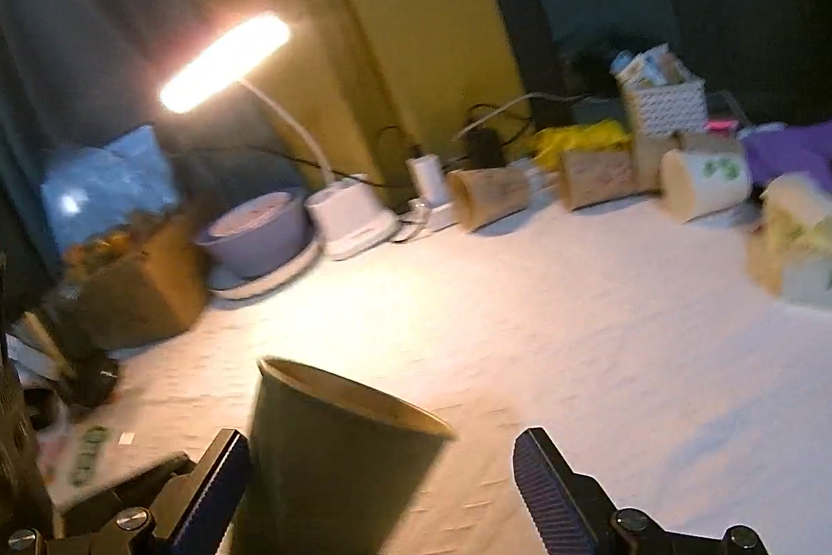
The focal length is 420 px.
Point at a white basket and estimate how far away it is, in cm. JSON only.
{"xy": [664, 109], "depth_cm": 37.1}
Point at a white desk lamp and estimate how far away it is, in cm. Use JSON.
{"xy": [347, 211], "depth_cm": 56.3}
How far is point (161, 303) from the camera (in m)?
0.500
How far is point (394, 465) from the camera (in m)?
0.110
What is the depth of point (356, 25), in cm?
44.8
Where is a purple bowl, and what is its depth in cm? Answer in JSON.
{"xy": [263, 233], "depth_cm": 51.2}
